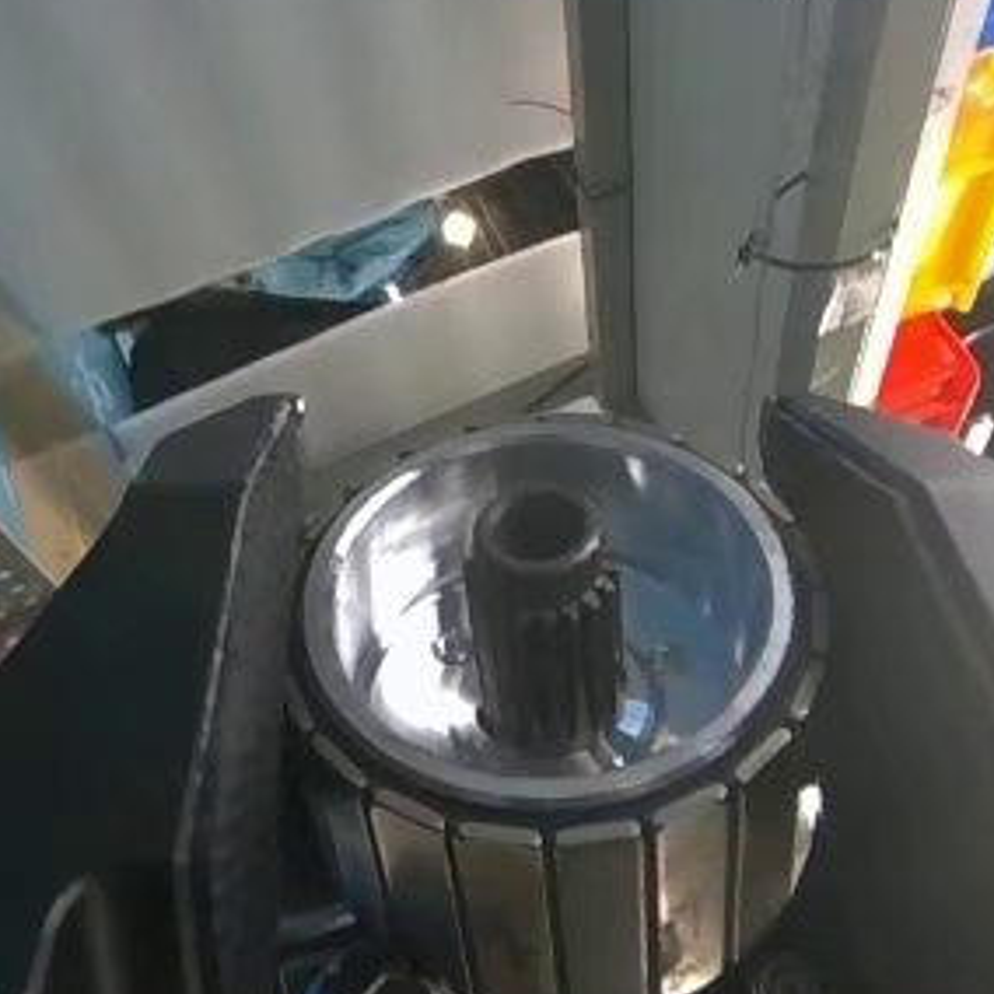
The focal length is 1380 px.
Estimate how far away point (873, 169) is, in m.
0.578
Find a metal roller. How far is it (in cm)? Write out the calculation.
Location: (554, 698)
Edges: (300, 704), (796, 728)
Size in pixels = sqrt((796 - 300)^2 + (728 - 704)^2) = 497 px
Actual size: about 2.8 cm
Depth = focal length * actual size / size in pixels = 1380 * 2.8 / 497 = 7.8 cm
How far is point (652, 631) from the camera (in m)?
0.088
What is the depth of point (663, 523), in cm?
8.9
